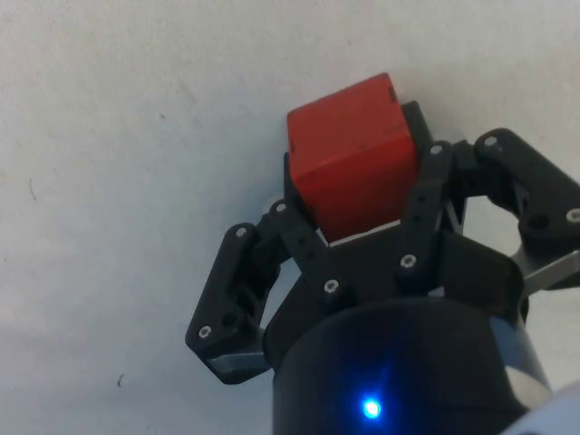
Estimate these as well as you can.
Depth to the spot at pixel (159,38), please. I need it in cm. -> 23.0
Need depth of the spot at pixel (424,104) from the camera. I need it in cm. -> 25.9
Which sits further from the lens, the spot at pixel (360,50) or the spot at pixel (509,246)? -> spot at pixel (509,246)
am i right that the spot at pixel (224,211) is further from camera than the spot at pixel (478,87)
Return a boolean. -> True
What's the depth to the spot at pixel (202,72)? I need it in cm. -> 24.1
